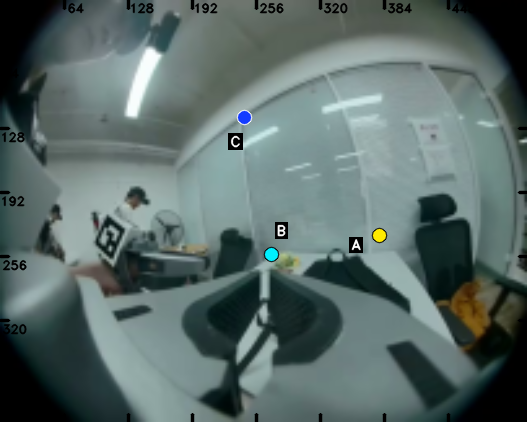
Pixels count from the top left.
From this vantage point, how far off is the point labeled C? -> Close to 1.33 m.
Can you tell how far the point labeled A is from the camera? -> Close to 0.72 m.
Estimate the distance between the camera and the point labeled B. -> 1.25 m.
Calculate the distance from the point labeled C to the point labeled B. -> Roughly 1.65 m in a straight line.
